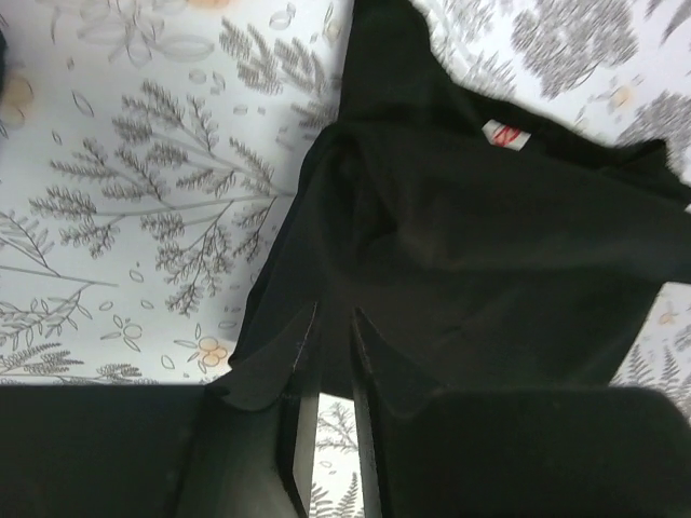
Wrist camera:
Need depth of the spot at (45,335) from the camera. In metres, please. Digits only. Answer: 0.197
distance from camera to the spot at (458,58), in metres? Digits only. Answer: 0.201
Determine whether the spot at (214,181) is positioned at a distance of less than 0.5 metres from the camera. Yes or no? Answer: yes
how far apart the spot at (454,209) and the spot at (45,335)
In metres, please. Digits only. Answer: 0.197
